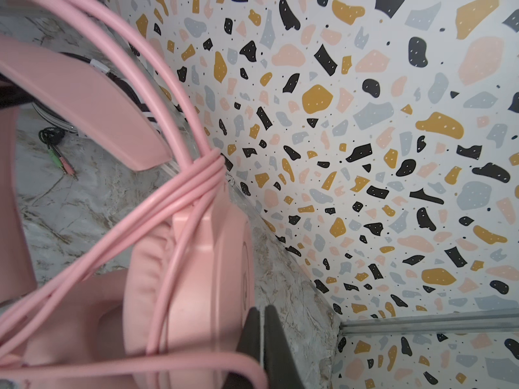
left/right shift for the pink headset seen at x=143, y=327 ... 1.8 in to the left
